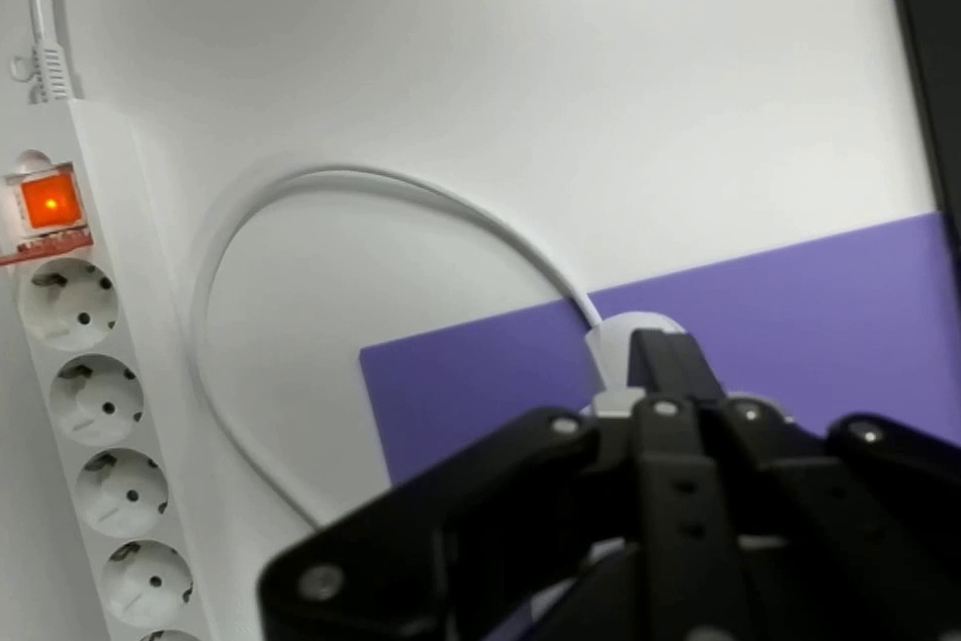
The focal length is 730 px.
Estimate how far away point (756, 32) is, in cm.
34.4
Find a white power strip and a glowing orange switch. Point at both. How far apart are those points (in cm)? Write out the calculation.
White power strip: at (54, 149), depth ≈ 30.4 cm
Glowing orange switch: at (50, 199), depth ≈ 30.9 cm
Difference in the image plane ≈ 2.1 cm
Depth difference = 30.9 - 30.4 = 0.5 cm
Straight-line distance = sqrt(difference in the image plane^2 + depth difference^2) = sqrt(2.1^2 + 0.5^2) = 2.2 cm
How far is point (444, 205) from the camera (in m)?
0.346
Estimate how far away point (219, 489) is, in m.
0.352
